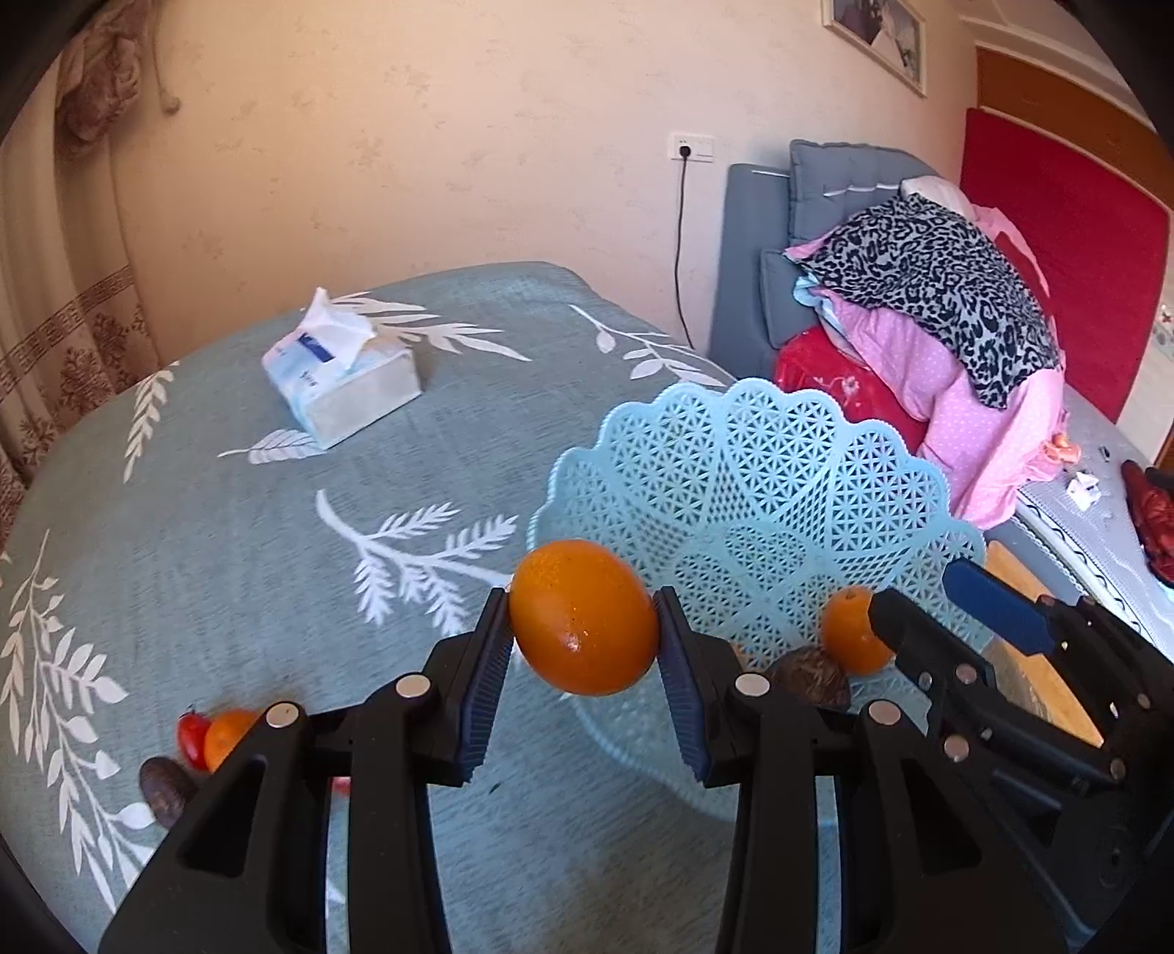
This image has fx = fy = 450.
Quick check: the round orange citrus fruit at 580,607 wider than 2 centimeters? yes
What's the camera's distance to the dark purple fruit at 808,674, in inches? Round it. 6 inches
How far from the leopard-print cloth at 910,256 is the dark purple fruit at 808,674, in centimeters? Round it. 141 centimeters
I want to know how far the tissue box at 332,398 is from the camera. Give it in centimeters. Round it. 27 centimeters
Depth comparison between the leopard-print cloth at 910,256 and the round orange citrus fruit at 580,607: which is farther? the leopard-print cloth
